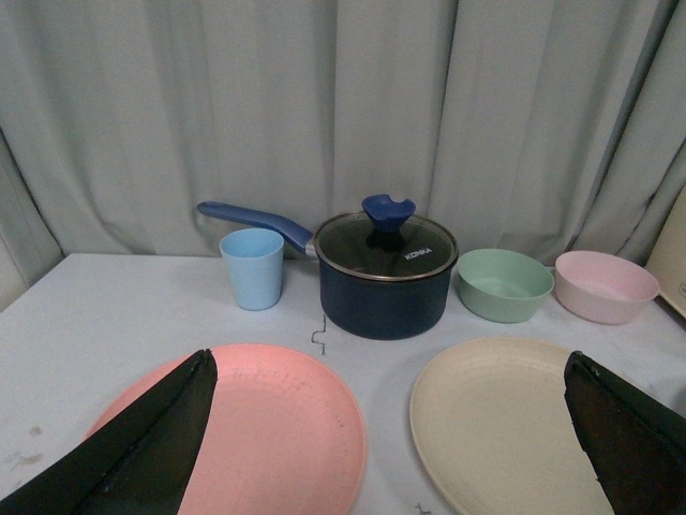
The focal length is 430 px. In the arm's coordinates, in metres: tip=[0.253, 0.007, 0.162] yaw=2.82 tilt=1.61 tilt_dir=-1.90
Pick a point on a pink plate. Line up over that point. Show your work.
Pink plate: pixel (274, 435)
Going straight down, the gripper lands: below the picture
Gap right in the picture ≈ -0.060 m
Gap up in the picture ≈ 0.190 m
Picture right, in the arm's axes = (cos(yaw), sin(yaw)) = (cos(2.82), sin(2.82)) = (-0.949, 0.316)
Picture up, in the arm's axes = (-sin(yaw), cos(yaw)) = (-0.316, -0.949)
Move = gap right × picture right + gap up × picture up = -0.060 × (-0.949, 0.316) + 0.190 × (-0.316, -0.949) = (-0.003, -0.199) m
New position = tip + move = (0.253, 0.007) + (-0.003, -0.199) = (0.250, -0.192) m
Distance to move = √((-0.003)² + (-0.199)²) = 0.199 m
Lined up already (within 0.02 m)? 0.199 ≥ 0.02, so no
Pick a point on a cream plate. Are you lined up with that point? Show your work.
Cream plate: pixel (497, 424)
Going straight down, the gripper lands: below the picture
Gap right in the picture ≈ 0.143 m
Gap up in the picture ≈ 0.196 m
Picture right, in the arm's axes = (cos(yaw), sin(yaw)) = (cos(2.82), sin(2.82)) = (-0.949, 0.316)
Picture up, in the arm's axes = (-sin(yaw), cos(yaw)) = (-0.316, -0.949)
Move = gap right × picture right + gap up × picture up = 0.143 × (-0.949, 0.316) + 0.196 × (-0.316, -0.949) = (-0.198, -0.141) m
New position = tip + move = (0.253, 0.007) + (-0.198, -0.141) = (0.055, -0.134) m
Distance to move = √((-0.198)² + (-0.141)²) = 0.243 m
Lined up (within 0.02 m)? 0.243 ≥ 0.02, so no
